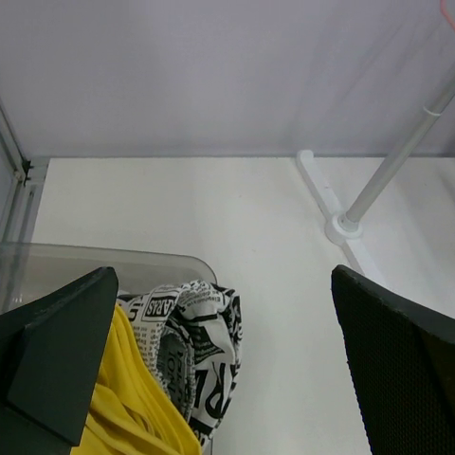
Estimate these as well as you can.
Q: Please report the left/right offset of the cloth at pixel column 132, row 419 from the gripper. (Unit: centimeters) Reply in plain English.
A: The horizontal offset in the image from the tool tip to the cloth at pixel column 132, row 419 is 7.4 cm left.
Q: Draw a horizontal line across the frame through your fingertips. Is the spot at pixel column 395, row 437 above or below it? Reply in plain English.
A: In the frame, the spot at pixel column 395, row 437 is below the fingertips.
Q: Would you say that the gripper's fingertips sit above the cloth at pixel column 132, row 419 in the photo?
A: Yes.
